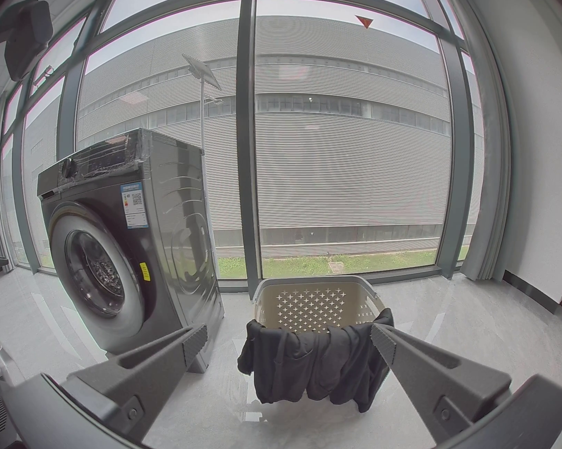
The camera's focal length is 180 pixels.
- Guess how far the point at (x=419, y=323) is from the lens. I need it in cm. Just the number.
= 70.5
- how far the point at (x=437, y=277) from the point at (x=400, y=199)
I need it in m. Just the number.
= 0.723
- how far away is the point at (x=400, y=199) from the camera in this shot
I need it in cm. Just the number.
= 105.1
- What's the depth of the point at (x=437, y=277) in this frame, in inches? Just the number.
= 42.7
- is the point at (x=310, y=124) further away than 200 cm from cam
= No
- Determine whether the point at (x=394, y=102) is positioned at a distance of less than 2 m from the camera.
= Yes
